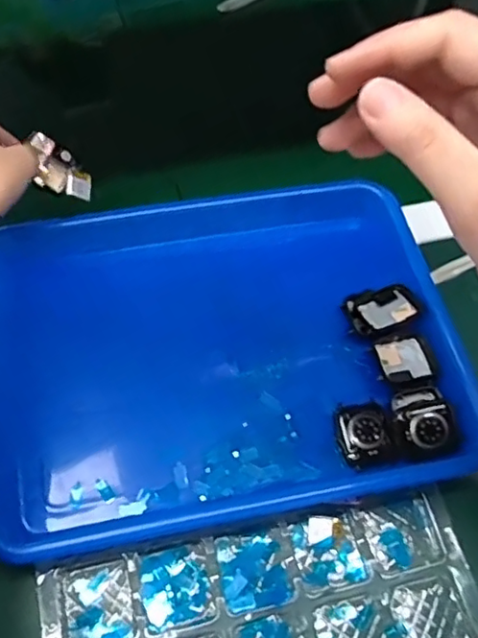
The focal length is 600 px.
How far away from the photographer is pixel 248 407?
417 mm

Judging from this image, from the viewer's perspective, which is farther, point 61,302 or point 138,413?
point 61,302

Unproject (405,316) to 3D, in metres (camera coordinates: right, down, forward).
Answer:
(0.121, -0.001, 0.441)

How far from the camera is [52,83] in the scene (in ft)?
4.127

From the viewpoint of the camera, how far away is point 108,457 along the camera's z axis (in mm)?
398

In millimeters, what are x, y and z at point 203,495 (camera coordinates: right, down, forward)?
(-23, 115, 379)

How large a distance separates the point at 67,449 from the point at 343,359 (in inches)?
7.92

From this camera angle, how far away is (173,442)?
0.407 meters

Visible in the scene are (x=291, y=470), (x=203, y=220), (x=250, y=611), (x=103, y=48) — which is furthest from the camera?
(x=103, y=48)

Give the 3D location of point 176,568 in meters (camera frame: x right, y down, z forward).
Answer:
(-0.040, 0.159, 0.368)

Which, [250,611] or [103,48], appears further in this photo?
[103,48]

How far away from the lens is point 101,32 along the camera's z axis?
1.200 meters

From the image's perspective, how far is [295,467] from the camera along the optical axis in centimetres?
39.3

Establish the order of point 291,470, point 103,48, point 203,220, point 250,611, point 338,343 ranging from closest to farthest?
point 250,611 < point 291,470 < point 338,343 < point 203,220 < point 103,48

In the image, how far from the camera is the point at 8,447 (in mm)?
385

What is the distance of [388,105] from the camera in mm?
227

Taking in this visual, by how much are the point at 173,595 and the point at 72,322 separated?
217 mm

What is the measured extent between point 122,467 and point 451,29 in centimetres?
30.6

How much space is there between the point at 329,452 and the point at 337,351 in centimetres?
7.3

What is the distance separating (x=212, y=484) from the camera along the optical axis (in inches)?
15.13

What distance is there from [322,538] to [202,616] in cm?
9.1

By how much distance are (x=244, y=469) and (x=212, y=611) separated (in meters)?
0.090

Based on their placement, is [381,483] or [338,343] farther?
[338,343]
